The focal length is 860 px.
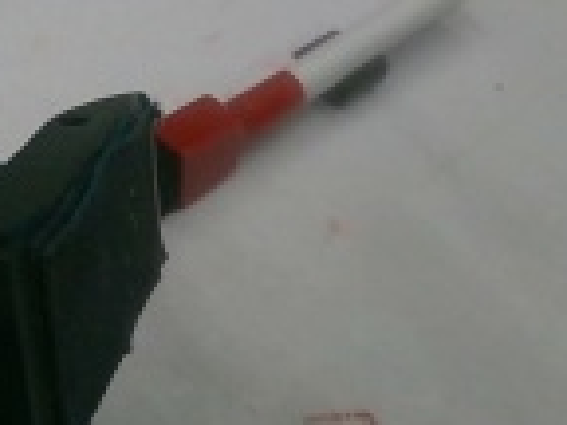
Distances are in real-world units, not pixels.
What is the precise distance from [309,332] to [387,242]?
0.101ft

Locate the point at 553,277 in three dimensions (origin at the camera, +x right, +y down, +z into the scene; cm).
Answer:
(6.2, 1.5, 19.3)

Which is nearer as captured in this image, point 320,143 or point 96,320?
point 96,320

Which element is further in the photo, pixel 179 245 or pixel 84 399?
pixel 179 245

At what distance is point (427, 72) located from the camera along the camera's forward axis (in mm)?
229

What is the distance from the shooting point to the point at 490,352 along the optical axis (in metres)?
0.177

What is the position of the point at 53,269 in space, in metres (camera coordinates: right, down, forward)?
(-0.019, 0.005, 0.074)

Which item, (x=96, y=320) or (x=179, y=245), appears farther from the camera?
(x=179, y=245)

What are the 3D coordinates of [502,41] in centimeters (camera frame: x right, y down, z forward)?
(6.5, -5.1, 24.5)

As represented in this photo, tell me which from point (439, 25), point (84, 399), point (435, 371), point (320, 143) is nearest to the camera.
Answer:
point (84, 399)

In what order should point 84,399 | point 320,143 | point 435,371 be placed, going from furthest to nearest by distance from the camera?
point 320,143 → point 435,371 → point 84,399

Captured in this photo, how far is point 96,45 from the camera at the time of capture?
0.203 metres

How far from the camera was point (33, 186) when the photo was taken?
0.081 m

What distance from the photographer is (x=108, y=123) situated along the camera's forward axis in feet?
0.309

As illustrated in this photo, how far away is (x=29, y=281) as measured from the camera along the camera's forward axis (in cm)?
7.2

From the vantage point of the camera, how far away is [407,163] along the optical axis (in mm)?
206

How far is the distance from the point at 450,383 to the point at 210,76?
0.295ft

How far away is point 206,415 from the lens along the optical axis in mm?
156

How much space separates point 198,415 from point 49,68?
0.284ft

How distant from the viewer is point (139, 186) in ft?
0.321

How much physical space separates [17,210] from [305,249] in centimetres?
11.1
